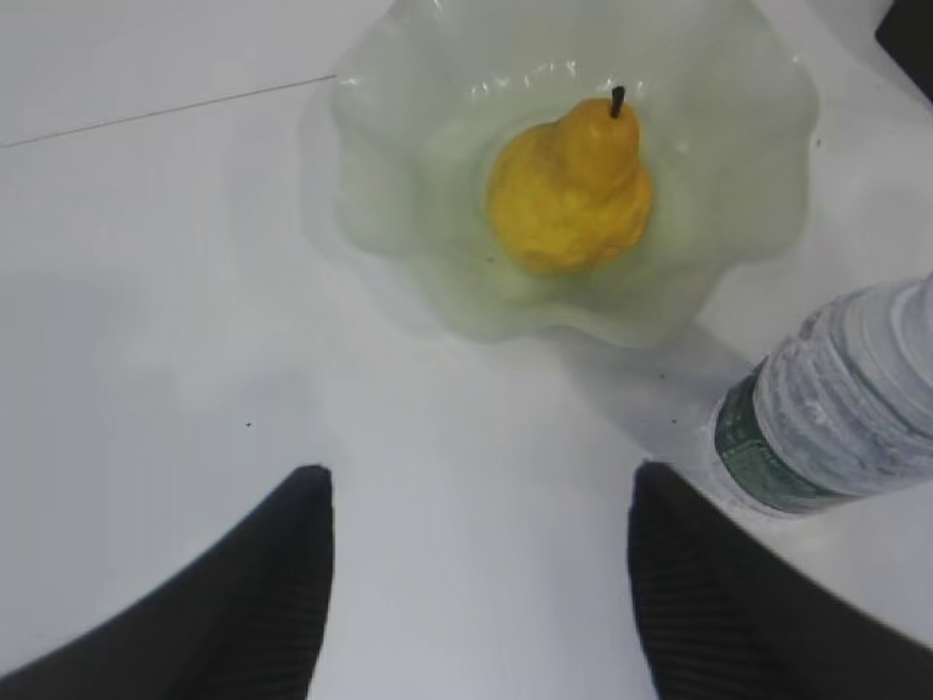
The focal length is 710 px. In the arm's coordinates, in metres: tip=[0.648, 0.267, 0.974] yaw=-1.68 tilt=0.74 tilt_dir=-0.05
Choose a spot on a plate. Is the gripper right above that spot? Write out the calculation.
Plate: pixel (392, 190)
Where the gripper would land: (496, 569)
Error right in the picture ≈ -0.049 m
Error up in the picture ≈ 0.172 m
Picture right, in the arm's axes = (cos(yaw), sin(yaw)) = (cos(-1.68), sin(-1.68)) = (-0.109, -0.994)
Picture up, in the arm's axes = (-sin(yaw), cos(yaw)) = (0.994, -0.109)
Move = error right × picture right + error up × picture up = -0.049 × (-0.109, -0.994) + 0.172 × (0.994, -0.109) = (0.176, 0.030) m
Goal = tip + move = (0.648, 0.267) + (0.176, 0.030) = (0.824, 0.297) m
Length of the move = √(0.176² + 0.030²) = 0.179 m
Lined up (within 0.02 m)? 0.179 ≥ 0.02, so no
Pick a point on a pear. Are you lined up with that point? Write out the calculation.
Pear: pixel (569, 184)
Where the gripper would land: (496, 569)
Error right in the picture ≈ 0.032 m
Error up in the picture ≈ 0.147 m
Picture right, in the arm's axes = (cos(yaw), sin(yaw)) = (cos(-1.68), sin(-1.68)) = (-0.109, -0.994)
Picture up, in the arm's axes = (-sin(yaw), cos(yaw)) = (0.994, -0.109)
Move = error right × picture right + error up × picture up = 0.032 × (-0.109, -0.994) + 0.147 × (0.994, -0.109) = (0.143, -0.048) m
Goal = tip + move = (0.648, 0.267) + (0.143, -0.048) = (0.791, 0.219) m
Length of the move = √(0.143² + (-0.048)²) = 0.151 m
Lined up (within 0.02 m)? 0.151 ≥ 0.02, so no
